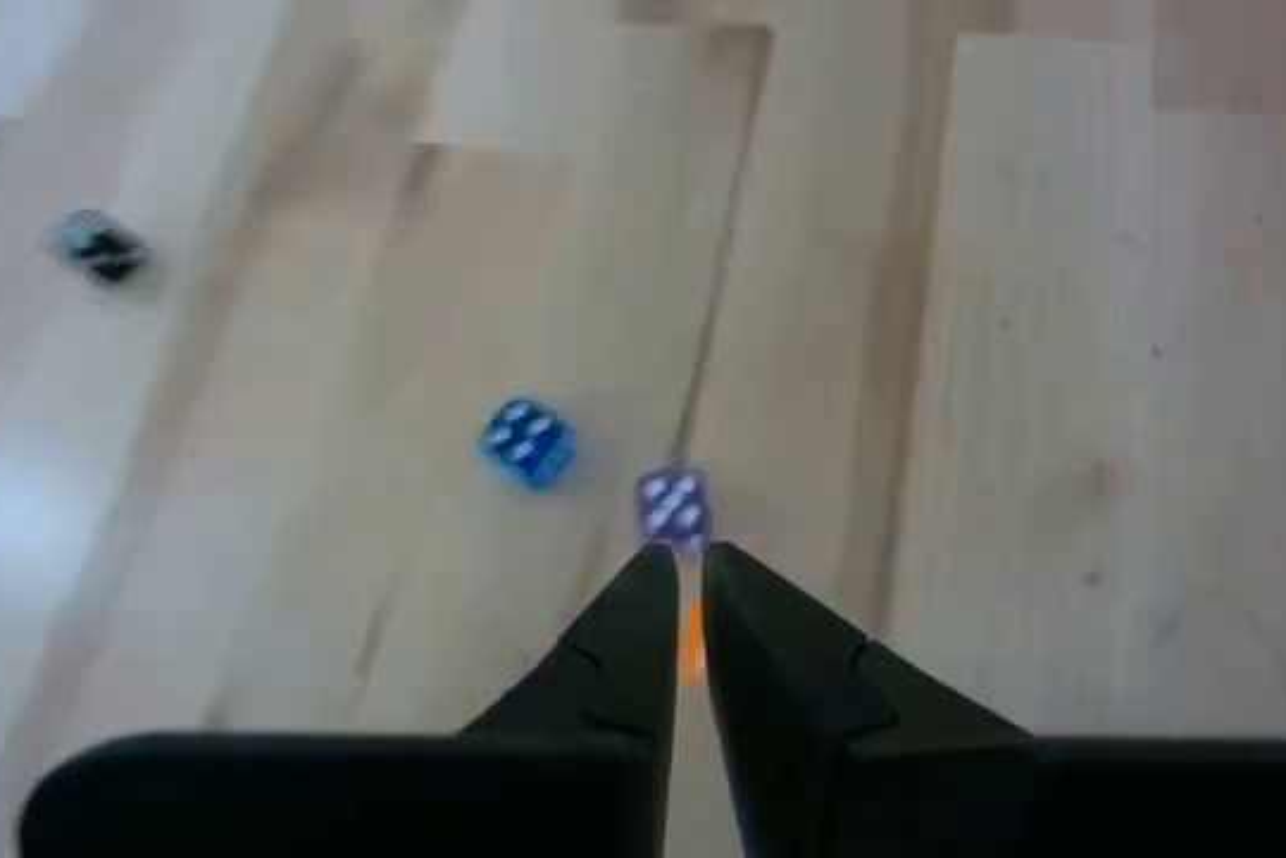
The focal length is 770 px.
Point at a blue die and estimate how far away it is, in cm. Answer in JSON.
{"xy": [527, 437], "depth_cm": 15.4}
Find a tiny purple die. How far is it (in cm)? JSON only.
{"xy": [670, 489], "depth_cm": 14.7}
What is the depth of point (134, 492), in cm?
18.0
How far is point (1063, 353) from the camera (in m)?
0.155
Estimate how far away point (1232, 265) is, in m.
0.156
